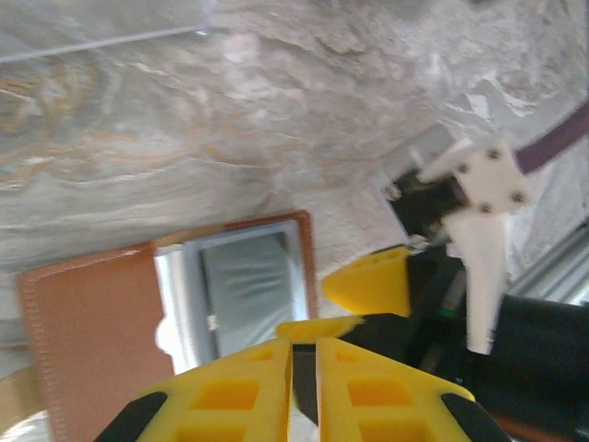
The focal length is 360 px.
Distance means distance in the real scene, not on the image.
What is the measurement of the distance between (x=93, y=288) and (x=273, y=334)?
0.105 m

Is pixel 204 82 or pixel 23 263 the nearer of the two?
pixel 23 263

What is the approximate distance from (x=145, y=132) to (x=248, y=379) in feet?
0.504

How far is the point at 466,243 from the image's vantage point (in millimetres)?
119

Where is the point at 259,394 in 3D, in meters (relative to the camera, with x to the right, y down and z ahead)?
(-0.007, 0.031, 0.064)

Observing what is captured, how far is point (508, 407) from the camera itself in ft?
0.419

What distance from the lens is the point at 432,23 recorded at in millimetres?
285

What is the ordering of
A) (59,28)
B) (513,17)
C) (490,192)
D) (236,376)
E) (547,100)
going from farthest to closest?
(547,100) > (513,17) > (59,28) > (490,192) > (236,376)

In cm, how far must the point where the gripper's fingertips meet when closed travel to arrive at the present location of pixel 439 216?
6.3

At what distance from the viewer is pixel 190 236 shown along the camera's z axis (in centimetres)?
20.3

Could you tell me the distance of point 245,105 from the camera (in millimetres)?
211

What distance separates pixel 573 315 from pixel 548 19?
0.382m

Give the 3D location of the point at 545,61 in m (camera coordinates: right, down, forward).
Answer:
(0.263, -0.171, 0.382)

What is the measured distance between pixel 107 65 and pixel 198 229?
9.3cm

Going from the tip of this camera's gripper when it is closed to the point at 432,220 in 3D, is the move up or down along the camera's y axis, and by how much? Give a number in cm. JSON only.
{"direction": "up", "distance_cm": 3.5}

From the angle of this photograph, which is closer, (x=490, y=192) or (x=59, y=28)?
(x=490, y=192)

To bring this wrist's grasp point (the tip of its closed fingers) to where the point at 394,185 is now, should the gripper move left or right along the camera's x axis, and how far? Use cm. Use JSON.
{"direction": "right", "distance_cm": 3.1}

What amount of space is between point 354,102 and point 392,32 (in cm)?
6.4

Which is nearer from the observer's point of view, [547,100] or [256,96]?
[256,96]

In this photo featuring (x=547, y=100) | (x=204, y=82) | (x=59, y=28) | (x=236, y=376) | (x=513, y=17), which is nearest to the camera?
(x=236, y=376)

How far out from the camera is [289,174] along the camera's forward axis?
9.15 inches

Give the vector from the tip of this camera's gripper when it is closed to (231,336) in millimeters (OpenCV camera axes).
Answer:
(-40, 32, 116)

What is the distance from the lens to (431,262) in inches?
7.28

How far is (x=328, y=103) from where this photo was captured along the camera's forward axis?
24.1 cm

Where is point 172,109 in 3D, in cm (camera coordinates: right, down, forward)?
(-6.7, -5.9, 19.0)

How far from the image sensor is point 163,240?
19.5 centimetres

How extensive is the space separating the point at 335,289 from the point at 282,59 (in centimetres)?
14.6
